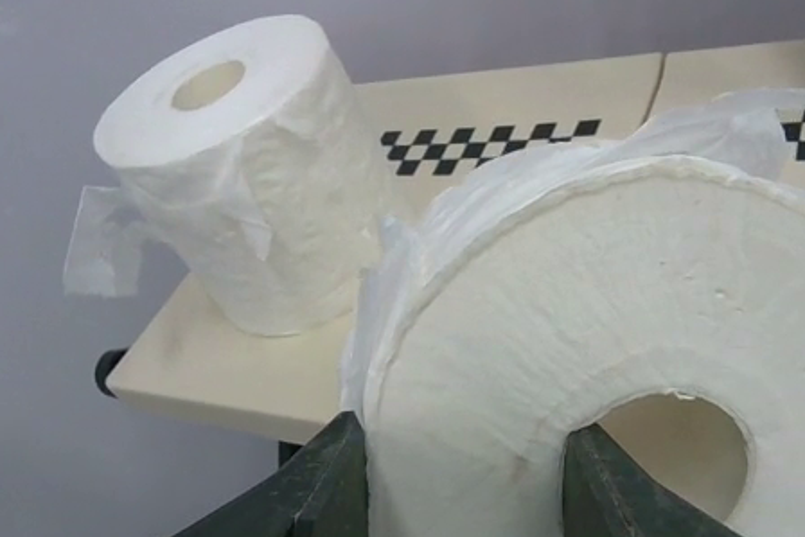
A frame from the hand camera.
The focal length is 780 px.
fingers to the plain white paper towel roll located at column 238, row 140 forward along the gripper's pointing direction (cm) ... 16.3
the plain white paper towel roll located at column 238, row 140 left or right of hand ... left
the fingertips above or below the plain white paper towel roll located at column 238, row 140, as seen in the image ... below
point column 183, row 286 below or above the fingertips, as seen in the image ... above
